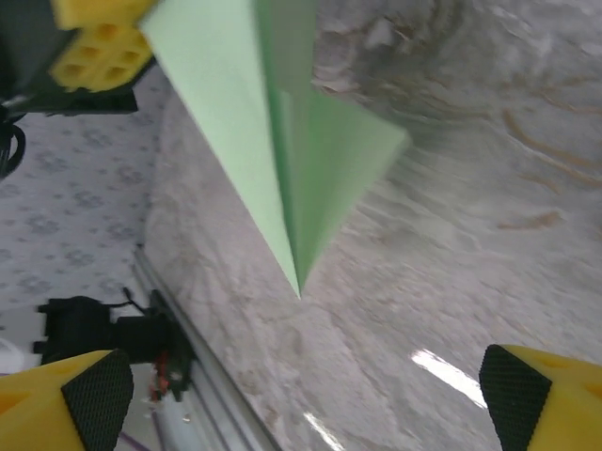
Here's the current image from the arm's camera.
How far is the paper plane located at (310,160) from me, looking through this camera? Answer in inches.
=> 6.8 inches
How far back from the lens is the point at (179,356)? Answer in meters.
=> 0.438 meters
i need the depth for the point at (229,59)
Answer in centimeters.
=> 13.5 centimeters
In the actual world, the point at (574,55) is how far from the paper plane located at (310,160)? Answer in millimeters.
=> 110 millimeters
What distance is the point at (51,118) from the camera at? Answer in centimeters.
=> 62.8 centimeters
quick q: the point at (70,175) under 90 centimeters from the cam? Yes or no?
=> Yes
